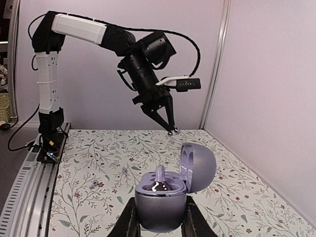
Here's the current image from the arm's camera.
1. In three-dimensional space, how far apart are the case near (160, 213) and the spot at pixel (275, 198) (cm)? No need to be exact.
That's roughly 60 cm.
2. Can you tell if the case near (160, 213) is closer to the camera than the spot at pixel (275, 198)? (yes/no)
Yes
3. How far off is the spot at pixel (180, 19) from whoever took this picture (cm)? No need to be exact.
Roughly 72 cm from the viewpoint.
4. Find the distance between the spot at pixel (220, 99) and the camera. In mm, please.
Its depth is about 852 mm.
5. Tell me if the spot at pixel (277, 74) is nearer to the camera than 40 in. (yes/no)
Yes
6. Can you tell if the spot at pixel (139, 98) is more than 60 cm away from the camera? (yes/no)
No
